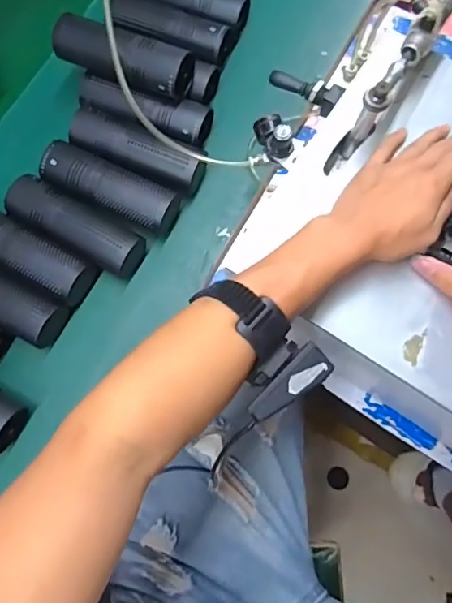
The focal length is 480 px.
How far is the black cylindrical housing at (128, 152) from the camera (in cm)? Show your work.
Edges: (72, 119), (202, 179)
True span ~ 17.4 cm
Span in the image = sqrt((202 - 72)**2 + (179 - 119)**2) = 143 px
Depth = focal length * true span / span in the image = 480 * 17.4 / 143 = 58.4 cm
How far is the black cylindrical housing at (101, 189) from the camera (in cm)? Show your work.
Edges: (44, 154), (176, 220)
True span ~ 17.7 cm
Span in the image = sqrt((176 - 44)**2 + (220 - 154)**2) = 148 px
Depth = focal length * true span / span in the image = 480 * 17.7 / 148 = 57.4 cm
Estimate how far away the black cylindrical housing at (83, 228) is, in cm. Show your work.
Edges: (9, 187), (141, 263)
True span ~ 17.8 cm
Span in the image = sqrt((141 - 9)**2 + (263 - 187)**2) = 152 px
Depth = focal length * true span / span in the image = 480 * 17.8 / 152 = 56.2 cm
